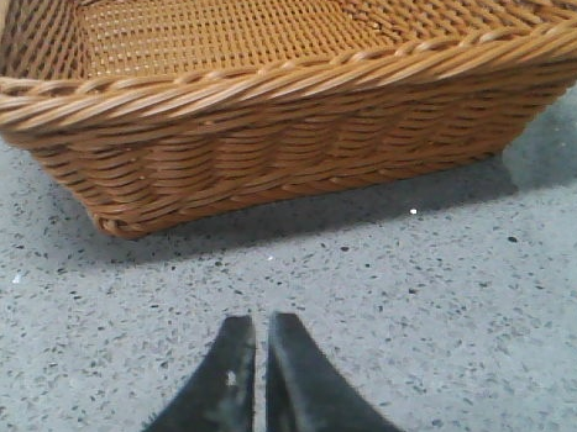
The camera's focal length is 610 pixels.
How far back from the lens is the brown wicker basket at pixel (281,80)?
about 173 mm
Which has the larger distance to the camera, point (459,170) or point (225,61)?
point (225,61)
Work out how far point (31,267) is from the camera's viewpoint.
about 208 mm
